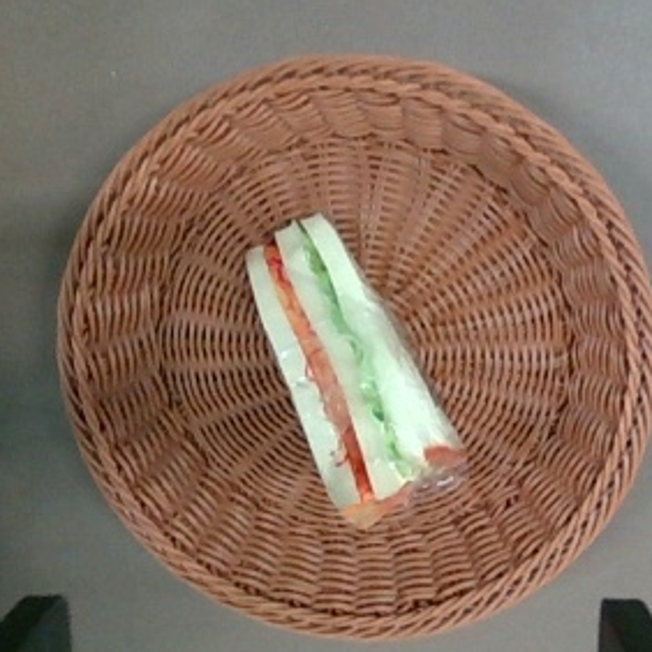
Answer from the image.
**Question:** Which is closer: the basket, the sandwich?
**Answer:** The sandwich

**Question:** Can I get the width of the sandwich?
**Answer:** 55 millimeters

